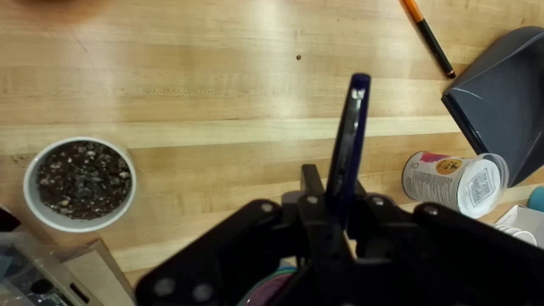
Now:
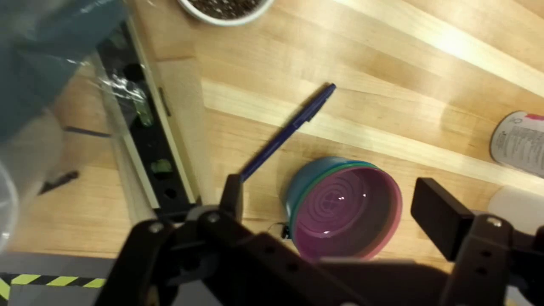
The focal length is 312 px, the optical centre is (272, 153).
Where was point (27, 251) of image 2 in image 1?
out of view
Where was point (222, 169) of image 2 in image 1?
out of view
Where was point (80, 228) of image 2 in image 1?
out of view
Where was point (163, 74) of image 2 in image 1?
[71, 269]
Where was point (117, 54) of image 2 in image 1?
[21, 277]
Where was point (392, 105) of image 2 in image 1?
hidden
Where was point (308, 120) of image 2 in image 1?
hidden
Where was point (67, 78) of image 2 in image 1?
out of view
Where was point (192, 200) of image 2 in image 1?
out of view
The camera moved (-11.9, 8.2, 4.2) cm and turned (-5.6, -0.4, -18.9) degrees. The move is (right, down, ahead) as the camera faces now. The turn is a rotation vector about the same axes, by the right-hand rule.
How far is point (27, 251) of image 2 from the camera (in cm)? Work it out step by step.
In image 1: out of view, so can't triangulate
Depth by eye ≈ 30.4 cm
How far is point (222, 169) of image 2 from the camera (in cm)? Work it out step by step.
In image 1: out of view, so can't triangulate
Depth by eye ≈ 32.7 cm
